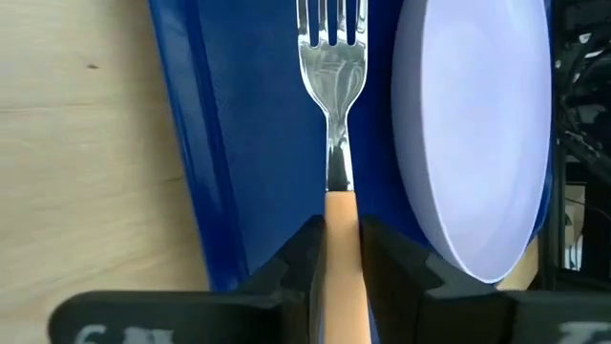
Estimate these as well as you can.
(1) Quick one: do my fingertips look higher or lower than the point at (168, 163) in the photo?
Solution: The fingertips are lower in the photo.
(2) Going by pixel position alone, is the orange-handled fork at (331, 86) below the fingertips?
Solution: No.
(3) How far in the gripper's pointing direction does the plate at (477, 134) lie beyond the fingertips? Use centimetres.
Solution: About 16 centimetres, forward only.
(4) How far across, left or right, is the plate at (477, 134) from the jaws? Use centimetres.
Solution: 13 centimetres to the right to line up with the plate at (477, 134).
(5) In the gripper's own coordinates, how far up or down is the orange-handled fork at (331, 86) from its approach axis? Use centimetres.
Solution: The up/down offset of the orange-handled fork at (331, 86) from the tool axis, in the tool frame, is 5 centimetres up.
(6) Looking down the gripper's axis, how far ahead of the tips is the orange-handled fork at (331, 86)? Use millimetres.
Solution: About 12 millimetres, forward only.
